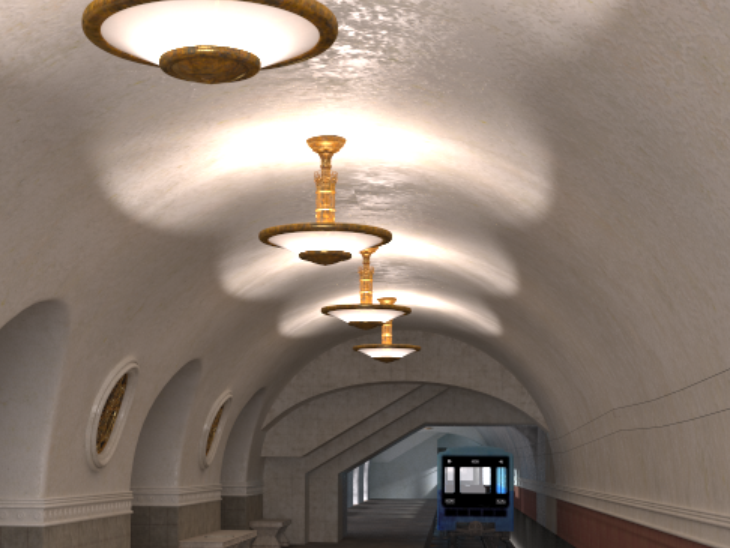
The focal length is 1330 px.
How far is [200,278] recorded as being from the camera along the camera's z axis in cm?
1361

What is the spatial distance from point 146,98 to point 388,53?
156 centimetres

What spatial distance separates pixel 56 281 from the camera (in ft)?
33.7

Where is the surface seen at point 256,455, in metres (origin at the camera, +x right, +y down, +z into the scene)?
(-2.02, 3.37, 24.51)

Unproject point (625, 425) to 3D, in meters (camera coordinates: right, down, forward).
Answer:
(2.71, 1.59, 13.99)

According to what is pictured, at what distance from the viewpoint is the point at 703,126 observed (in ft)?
20.8

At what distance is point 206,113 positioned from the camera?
9006 millimetres

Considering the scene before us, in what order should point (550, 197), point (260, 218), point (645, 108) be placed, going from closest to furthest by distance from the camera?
point (645, 108) → point (550, 197) → point (260, 218)

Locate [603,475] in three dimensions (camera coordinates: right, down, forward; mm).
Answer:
(3002, 2547, 16875)

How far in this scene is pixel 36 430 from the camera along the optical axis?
11820mm

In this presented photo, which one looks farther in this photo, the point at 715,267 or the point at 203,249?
the point at 203,249

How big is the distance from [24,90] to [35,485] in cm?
543

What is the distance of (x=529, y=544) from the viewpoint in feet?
114

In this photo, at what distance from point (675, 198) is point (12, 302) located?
15.9 feet

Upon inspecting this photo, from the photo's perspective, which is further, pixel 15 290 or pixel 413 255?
pixel 413 255

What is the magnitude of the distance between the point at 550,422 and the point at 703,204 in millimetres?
16136

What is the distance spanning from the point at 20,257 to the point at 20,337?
7.26ft

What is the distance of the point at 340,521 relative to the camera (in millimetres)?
27039

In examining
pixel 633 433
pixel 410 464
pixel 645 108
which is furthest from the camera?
pixel 410 464

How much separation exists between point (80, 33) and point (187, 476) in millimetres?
11974

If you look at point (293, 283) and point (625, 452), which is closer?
point (625, 452)

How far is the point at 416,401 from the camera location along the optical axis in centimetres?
2583

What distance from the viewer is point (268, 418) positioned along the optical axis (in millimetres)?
24322
